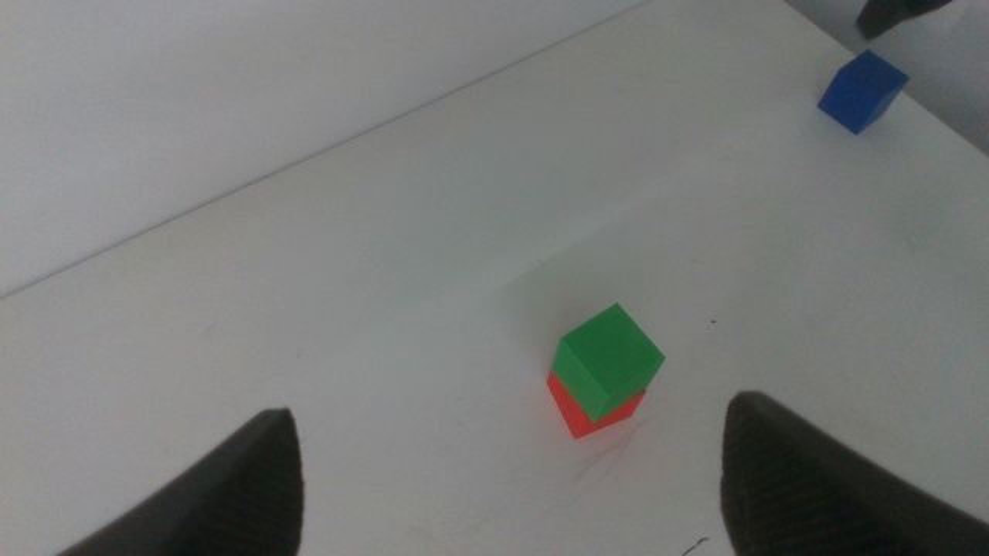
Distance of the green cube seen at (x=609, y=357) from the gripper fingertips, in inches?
13.8 inches
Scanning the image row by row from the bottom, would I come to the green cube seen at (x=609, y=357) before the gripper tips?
no
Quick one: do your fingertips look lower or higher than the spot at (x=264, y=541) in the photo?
higher
